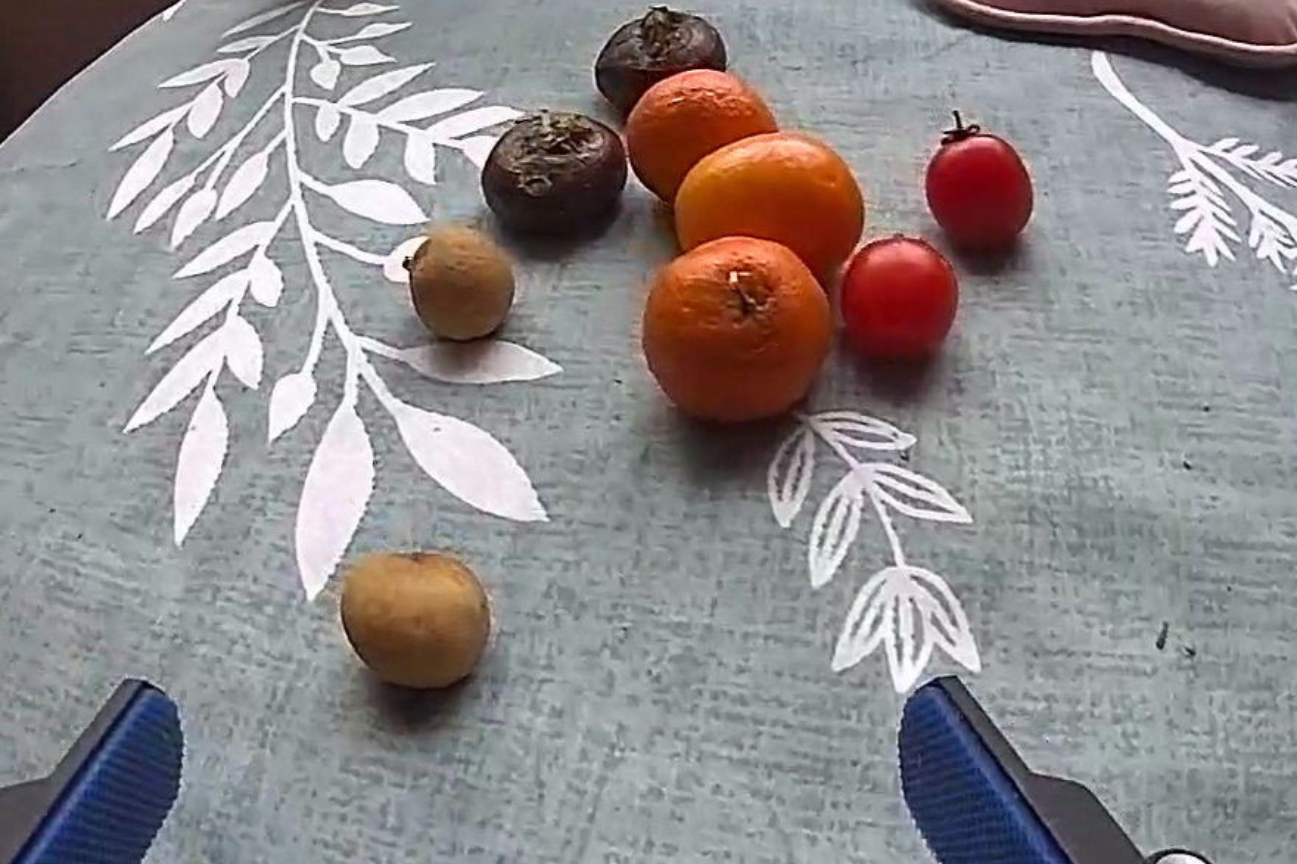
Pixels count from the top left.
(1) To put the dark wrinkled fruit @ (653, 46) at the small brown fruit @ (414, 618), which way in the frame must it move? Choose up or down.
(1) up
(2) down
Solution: 2
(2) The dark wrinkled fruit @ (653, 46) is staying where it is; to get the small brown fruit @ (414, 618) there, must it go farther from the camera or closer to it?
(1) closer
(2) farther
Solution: 2
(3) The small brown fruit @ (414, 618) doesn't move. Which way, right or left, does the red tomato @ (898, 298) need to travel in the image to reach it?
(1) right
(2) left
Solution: 2
